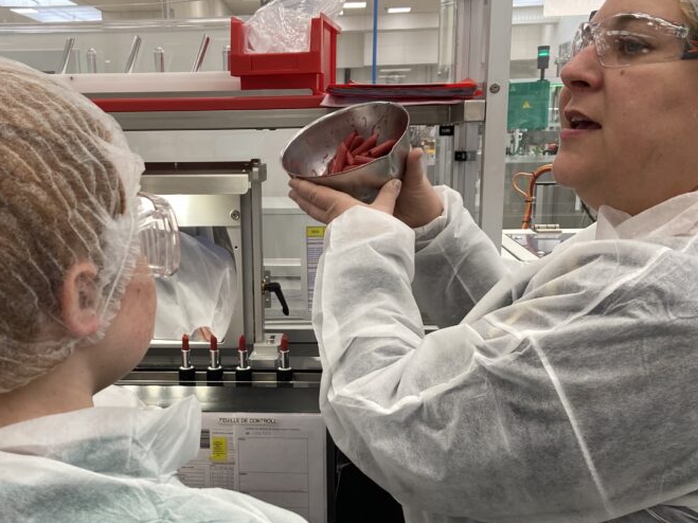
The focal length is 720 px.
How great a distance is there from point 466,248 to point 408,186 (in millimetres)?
155

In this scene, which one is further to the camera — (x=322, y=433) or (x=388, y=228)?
(x=322, y=433)

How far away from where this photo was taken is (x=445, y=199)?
134 cm

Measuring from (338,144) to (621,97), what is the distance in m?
0.46

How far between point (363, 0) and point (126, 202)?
185 inches

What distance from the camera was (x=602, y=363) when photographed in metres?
0.79

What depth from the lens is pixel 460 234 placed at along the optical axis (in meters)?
1.32

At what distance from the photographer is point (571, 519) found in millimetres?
851

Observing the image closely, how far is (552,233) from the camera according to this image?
9.86 ft

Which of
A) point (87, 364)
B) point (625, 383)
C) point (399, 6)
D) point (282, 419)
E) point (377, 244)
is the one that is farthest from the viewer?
point (399, 6)

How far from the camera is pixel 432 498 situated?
88cm

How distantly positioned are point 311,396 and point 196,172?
0.55 metres

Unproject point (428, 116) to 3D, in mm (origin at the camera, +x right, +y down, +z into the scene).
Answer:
(147, -270, 1403)

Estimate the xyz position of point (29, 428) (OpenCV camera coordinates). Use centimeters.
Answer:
(-26, 13, 55)

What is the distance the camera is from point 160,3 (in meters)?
2.51

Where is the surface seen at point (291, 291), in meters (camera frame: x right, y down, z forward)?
(-0.17, 0.09, 2.15)

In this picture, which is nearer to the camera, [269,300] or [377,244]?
[377,244]

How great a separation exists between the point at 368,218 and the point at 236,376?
577 millimetres

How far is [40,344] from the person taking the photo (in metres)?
0.56

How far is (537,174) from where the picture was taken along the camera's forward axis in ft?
8.50

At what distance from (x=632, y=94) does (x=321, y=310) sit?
0.49 metres

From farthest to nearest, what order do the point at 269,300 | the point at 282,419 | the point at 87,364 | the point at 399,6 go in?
the point at 399,6 > the point at 269,300 > the point at 282,419 > the point at 87,364

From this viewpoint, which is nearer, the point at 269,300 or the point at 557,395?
the point at 557,395
